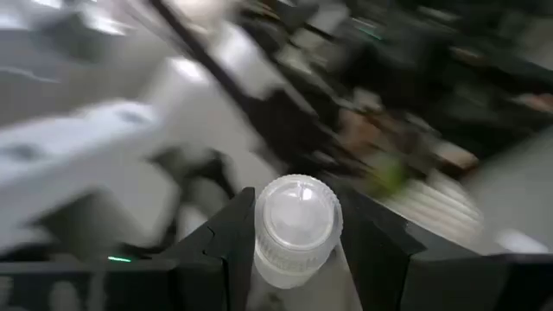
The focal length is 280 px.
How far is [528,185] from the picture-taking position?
43.3 cm

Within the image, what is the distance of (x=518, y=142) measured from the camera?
0.514m

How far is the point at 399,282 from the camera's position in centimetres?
6.5

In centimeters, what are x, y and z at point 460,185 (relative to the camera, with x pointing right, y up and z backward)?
(36.7, -6.2, -54.6)

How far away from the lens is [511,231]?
0.393 meters

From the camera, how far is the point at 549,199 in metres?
0.388

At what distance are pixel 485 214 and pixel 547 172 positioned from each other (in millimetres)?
107

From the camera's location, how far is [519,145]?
51.0 centimetres

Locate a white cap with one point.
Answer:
(300,210)

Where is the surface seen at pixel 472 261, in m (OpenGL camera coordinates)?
(0.032, -0.017, -0.045)

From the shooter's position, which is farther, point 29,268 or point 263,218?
point 263,218

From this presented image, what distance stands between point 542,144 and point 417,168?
230 millimetres

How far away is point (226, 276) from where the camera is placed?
0.061 meters

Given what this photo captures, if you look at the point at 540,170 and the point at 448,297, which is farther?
the point at 540,170

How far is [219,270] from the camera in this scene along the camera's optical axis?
0.184ft

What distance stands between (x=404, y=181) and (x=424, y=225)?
0.075 m

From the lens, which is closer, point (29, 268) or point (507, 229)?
point (29, 268)
